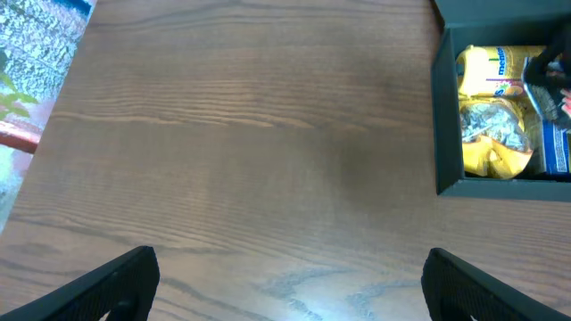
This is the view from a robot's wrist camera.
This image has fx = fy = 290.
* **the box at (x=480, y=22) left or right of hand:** right
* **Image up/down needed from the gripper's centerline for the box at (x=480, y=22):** up
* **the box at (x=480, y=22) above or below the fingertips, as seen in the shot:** above
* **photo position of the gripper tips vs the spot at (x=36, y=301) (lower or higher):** higher
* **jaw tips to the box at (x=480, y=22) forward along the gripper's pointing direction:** 0.28 m
